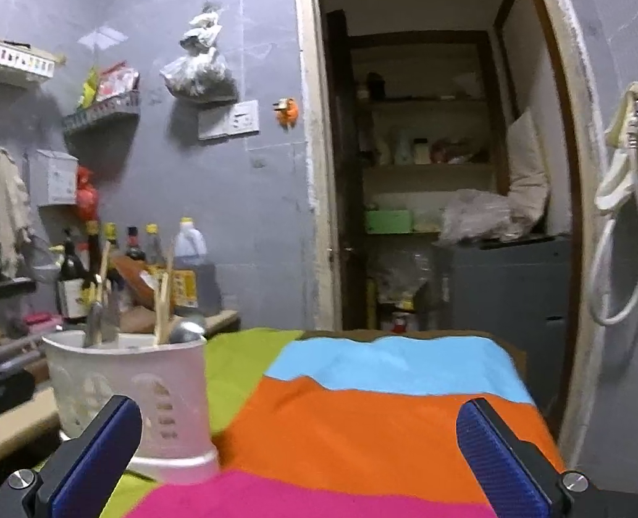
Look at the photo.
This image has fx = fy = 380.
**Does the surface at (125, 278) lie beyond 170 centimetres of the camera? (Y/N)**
N

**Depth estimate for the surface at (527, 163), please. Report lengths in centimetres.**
152.5 centimetres

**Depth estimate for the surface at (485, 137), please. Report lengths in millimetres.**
1976 millimetres

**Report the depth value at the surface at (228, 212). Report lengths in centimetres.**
96.5 centimetres

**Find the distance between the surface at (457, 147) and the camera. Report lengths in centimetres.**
202.6 centimetres

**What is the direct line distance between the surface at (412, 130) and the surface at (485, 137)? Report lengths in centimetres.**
42.9 centimetres

